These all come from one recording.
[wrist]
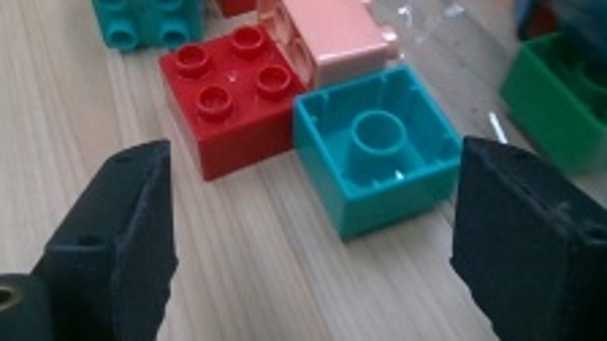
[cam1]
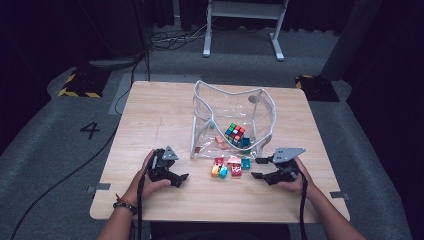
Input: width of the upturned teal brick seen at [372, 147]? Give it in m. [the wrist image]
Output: 0.034 m
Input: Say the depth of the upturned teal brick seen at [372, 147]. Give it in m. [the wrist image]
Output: 0.146 m
